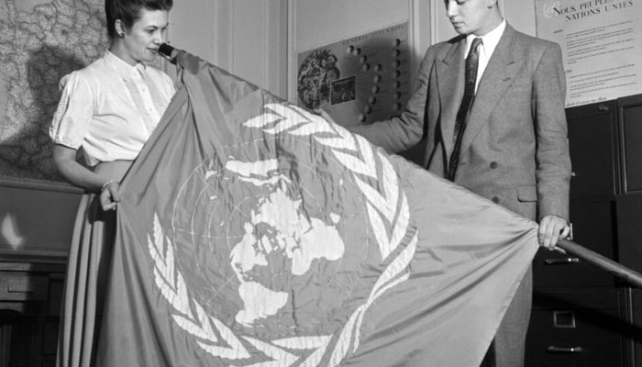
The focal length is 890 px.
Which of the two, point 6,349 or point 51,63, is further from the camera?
point 51,63

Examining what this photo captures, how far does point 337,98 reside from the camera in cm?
512

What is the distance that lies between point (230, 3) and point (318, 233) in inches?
114

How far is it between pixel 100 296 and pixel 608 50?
2478mm

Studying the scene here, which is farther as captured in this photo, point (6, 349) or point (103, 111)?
point (6, 349)

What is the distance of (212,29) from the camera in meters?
5.30

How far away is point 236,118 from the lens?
9.78 ft

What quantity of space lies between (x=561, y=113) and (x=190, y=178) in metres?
1.23

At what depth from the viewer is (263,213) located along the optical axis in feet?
9.44

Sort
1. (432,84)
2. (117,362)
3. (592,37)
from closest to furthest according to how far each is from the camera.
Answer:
(117,362) → (432,84) → (592,37)

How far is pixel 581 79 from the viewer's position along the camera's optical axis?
407 cm

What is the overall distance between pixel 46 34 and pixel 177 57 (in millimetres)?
1764

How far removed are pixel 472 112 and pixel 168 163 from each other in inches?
40.5

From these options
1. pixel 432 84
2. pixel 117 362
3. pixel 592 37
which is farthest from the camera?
pixel 592 37

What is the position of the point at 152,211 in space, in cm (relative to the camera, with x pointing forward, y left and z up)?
(284, 53, -9)

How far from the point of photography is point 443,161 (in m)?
3.11

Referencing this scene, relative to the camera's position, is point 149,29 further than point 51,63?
No

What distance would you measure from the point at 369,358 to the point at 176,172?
855mm

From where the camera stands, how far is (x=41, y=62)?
14.7 ft

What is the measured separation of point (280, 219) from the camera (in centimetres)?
287

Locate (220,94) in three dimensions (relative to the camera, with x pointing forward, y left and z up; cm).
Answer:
(301, 34, 30)

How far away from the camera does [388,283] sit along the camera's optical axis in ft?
9.08

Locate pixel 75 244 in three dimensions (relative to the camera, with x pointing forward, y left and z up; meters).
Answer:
(2.88, 0.79, -0.20)
